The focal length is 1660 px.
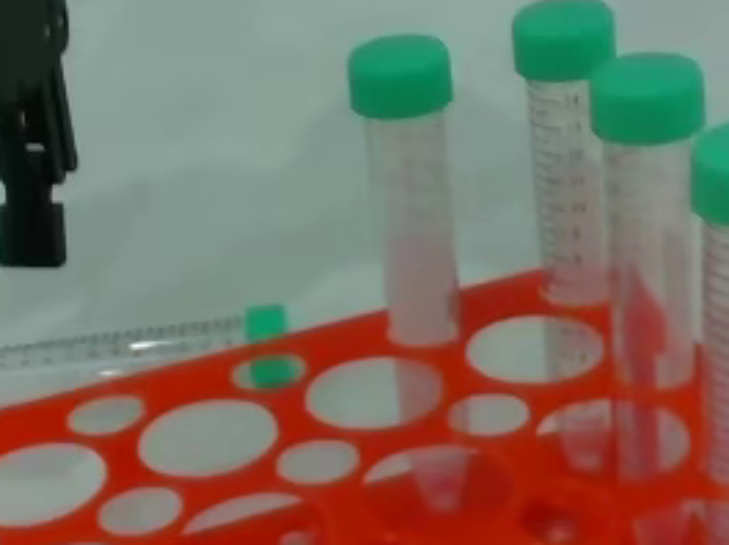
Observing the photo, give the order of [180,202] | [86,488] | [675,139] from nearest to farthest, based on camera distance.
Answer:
[675,139] < [86,488] < [180,202]

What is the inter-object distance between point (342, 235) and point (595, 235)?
6.85 inches

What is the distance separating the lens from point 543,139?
38.0 cm

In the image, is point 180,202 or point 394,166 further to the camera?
point 180,202

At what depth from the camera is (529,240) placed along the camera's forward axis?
1.748 feet

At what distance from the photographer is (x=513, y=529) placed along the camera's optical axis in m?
0.34

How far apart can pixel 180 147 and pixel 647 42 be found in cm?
19.1

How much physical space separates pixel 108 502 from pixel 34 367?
0.13 metres

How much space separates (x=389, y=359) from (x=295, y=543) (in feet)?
0.22

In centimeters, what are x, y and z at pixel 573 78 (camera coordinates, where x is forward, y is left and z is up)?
(36.9, -4.6, 4.3)

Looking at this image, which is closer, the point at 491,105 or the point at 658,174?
the point at 658,174

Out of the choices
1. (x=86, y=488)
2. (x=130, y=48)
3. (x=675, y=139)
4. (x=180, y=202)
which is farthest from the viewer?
(x=130, y=48)

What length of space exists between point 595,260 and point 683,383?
38 mm

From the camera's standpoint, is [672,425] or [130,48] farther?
[130,48]

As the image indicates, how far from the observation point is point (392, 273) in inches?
15.46

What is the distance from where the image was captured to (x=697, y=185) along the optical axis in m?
0.31

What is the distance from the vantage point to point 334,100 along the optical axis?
64.0cm

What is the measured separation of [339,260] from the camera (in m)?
0.53

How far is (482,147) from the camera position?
59.3 centimetres

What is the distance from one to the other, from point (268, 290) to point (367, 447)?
15.7 centimetres

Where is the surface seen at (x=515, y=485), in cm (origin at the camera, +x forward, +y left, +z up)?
(35.6, -3.2, -4.5)

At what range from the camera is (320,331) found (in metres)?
0.41

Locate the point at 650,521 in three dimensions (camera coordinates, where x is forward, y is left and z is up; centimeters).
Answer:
(34.3, -5.8, -5.0)
